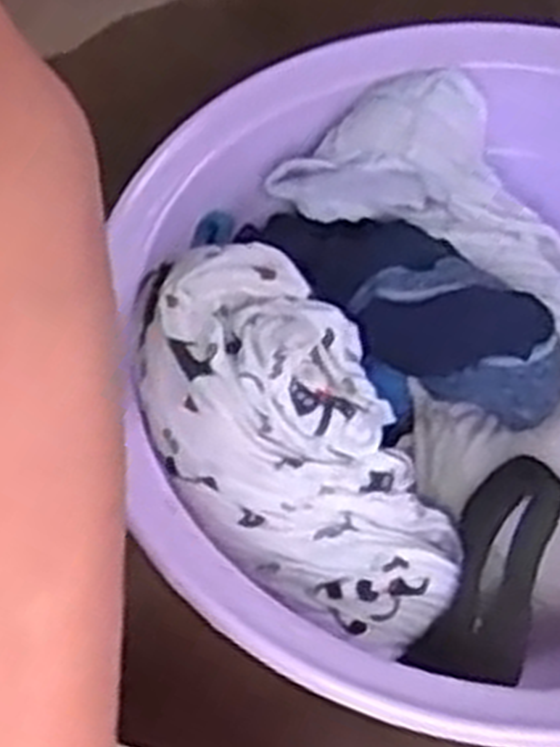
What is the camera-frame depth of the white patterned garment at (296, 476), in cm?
47.8
